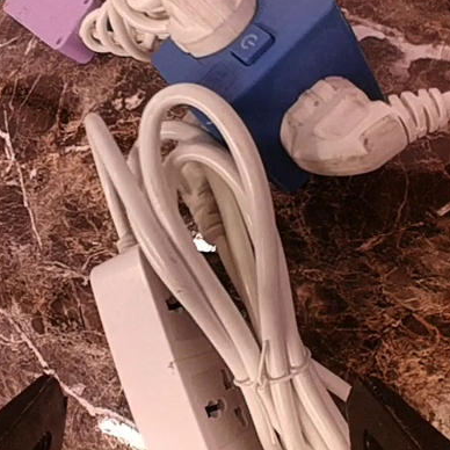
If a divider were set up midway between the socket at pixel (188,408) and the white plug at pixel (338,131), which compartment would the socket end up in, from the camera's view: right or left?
left
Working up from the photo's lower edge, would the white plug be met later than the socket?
yes
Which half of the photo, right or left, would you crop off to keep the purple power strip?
right
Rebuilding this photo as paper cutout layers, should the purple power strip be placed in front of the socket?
no
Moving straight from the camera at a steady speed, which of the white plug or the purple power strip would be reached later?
the purple power strip
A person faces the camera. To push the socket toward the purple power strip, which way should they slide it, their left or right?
right
